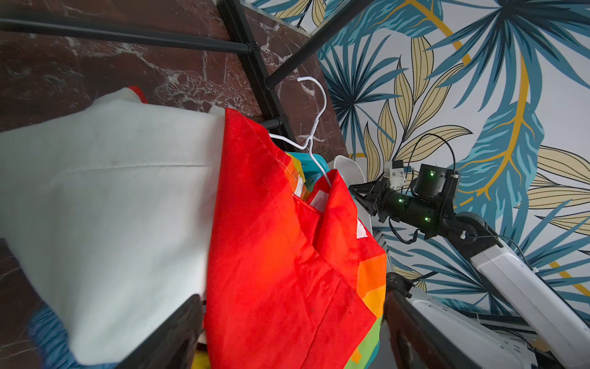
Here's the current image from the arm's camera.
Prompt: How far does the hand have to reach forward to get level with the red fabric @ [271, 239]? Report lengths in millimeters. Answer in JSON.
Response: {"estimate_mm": 77}

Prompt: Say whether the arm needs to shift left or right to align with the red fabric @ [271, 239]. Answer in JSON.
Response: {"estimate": "left"}

